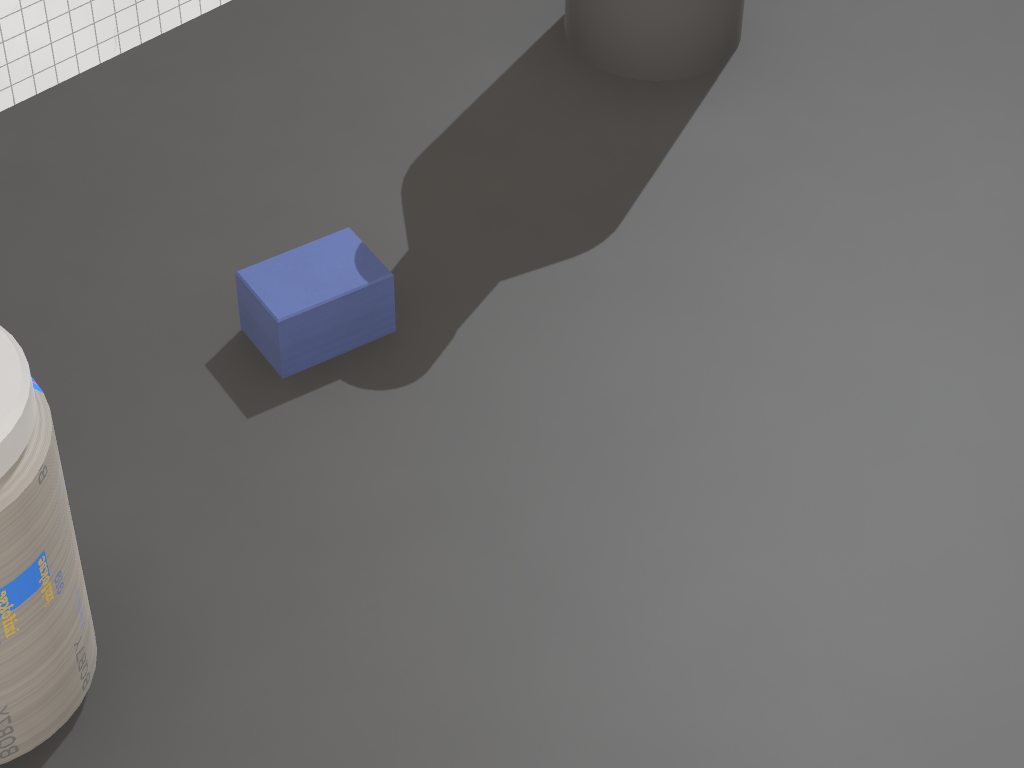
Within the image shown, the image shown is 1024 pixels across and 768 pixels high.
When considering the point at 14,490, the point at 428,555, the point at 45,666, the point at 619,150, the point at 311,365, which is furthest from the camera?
the point at 619,150

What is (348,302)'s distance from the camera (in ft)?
2.43

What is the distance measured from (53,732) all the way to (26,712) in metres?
0.02

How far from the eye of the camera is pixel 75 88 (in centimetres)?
87.1

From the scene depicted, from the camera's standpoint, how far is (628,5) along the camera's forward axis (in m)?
0.86

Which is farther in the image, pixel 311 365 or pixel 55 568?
pixel 311 365

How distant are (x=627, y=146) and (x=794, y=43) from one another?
0.10 metres

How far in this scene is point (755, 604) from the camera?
2.210 ft

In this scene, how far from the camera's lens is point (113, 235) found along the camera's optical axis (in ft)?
2.63

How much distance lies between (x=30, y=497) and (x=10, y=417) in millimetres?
25

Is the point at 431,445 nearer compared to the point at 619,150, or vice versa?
the point at 431,445

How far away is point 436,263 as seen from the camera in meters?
0.79

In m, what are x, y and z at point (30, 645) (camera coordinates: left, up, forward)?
(0.137, -0.074, 0.597)

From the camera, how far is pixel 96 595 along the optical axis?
67.4 cm

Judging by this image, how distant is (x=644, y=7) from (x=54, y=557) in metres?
0.38

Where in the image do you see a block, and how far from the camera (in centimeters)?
(316, 302), 73.4 centimeters

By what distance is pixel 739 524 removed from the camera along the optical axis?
0.70m

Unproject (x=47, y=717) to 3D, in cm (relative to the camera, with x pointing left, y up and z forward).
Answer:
(13.7, -9.8, 62.0)
